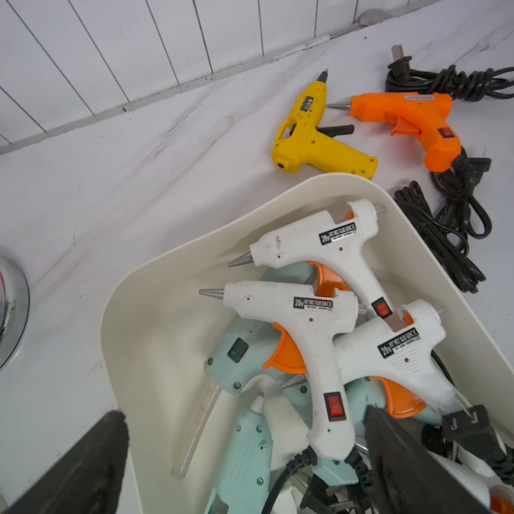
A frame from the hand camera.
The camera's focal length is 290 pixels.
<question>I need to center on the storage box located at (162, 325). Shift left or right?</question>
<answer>Left!</answer>
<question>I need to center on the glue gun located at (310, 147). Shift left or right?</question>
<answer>Right!</answer>
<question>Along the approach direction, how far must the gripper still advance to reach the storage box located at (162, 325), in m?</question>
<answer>Close to 0.171 m.</answer>
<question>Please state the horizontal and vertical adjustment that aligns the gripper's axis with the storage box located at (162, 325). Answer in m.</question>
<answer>Move 0.075 m to the left and 0.103 m down.</answer>
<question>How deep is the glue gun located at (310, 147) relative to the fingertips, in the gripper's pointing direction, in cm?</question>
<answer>Approximately 25.7 cm.</answer>
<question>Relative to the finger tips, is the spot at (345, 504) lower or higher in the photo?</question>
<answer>In the photo, the spot at (345, 504) appears lower than the finger tips.</answer>
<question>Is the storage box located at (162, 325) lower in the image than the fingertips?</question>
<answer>No.</answer>
